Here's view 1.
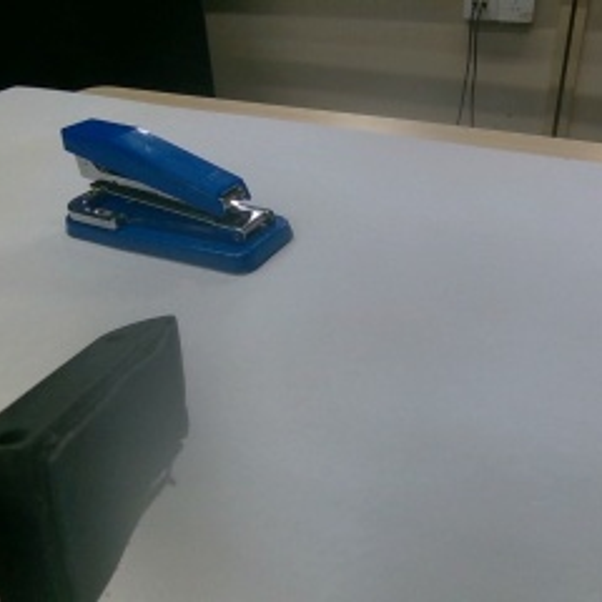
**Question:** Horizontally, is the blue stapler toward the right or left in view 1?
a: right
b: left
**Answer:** b

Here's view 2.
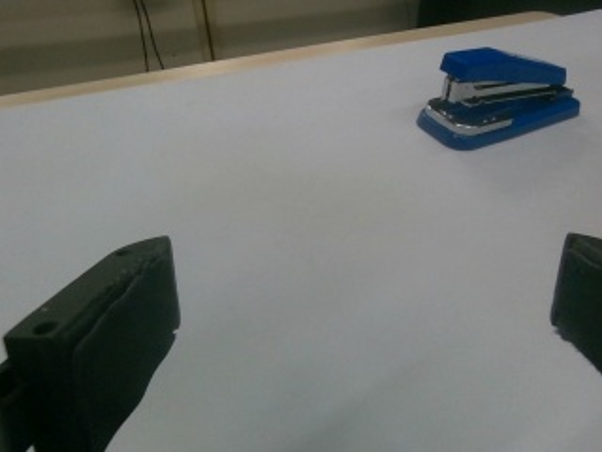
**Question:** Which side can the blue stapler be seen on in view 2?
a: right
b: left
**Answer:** a

